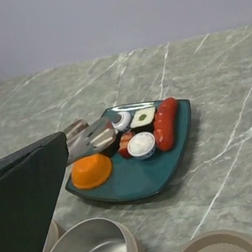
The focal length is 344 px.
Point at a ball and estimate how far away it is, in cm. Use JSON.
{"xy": [91, 171], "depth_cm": 49.7}
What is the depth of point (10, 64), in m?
0.927
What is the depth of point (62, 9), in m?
0.762
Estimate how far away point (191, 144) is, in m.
0.507
